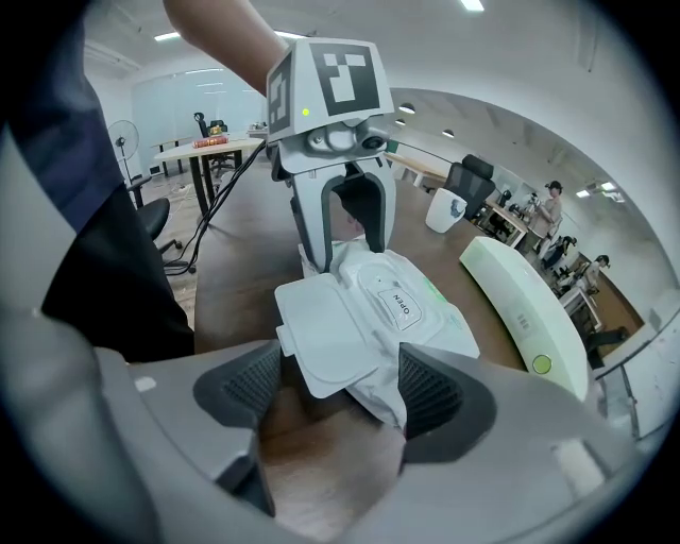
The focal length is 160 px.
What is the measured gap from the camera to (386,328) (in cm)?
12.0

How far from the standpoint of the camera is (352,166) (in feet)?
0.48

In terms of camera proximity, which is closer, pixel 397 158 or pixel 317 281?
pixel 317 281

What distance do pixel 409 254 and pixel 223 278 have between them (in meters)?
0.28

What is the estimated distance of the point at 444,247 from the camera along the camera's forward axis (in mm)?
321

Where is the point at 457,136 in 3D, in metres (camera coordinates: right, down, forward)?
(3.138, -3.449, 2.990)

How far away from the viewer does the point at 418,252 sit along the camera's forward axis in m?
0.28

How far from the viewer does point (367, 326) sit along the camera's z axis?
122mm

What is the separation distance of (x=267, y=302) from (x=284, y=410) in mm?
100

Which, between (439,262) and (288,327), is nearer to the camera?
(288,327)

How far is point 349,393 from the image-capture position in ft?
0.37

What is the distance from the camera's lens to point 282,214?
281 millimetres

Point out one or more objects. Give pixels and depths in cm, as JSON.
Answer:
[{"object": "sticker", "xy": [402, 306], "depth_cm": 13.4}]

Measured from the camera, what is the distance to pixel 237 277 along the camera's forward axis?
16.8 cm

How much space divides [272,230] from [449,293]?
0.967 ft

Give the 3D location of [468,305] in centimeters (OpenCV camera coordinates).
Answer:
(20.0, 6.1, 20.7)

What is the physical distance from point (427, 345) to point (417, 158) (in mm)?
3510

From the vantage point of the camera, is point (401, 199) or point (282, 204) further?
point (401, 199)
